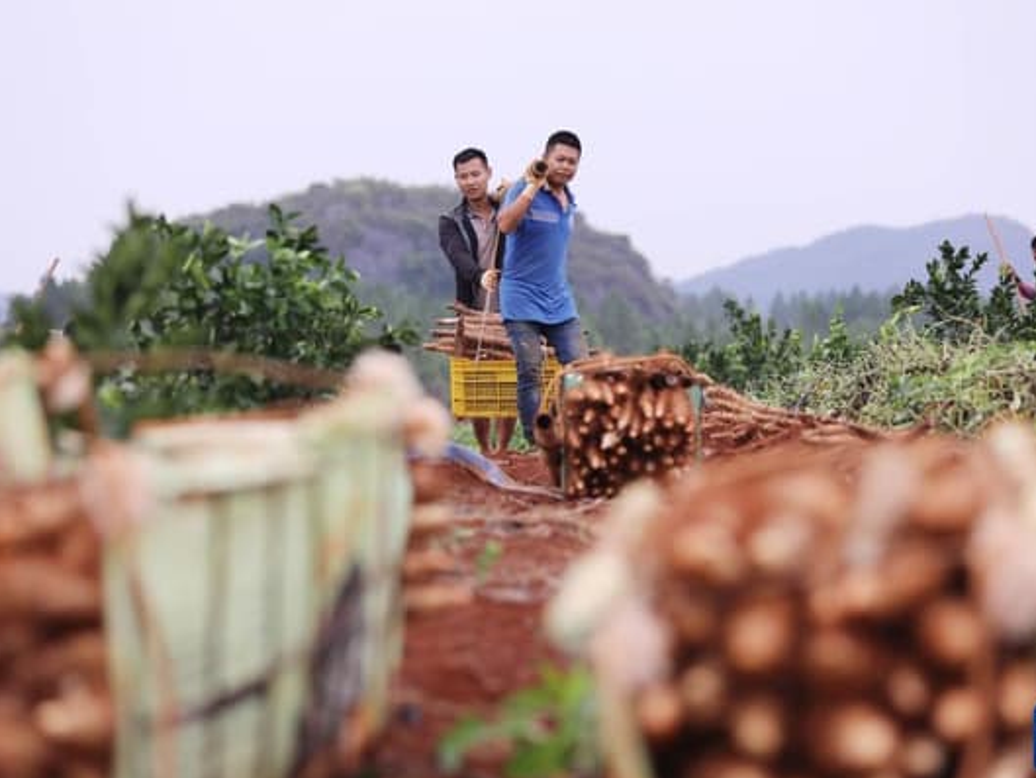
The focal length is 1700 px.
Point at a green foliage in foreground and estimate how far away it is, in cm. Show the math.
Position in the image: (535, 729)
Endpoints: (439, 759), (594, 712)
Size in pixels = sqrt((594 - 439)**2 + (759 - 712)**2) = 162 px
True size ~ 42.5 cm
Depth = focal length * true size / size in pixels = 1700 * 42.5 / 162 = 446.0 cm
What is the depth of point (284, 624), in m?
4.40
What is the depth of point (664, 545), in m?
4.23
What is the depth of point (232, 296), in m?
6.49
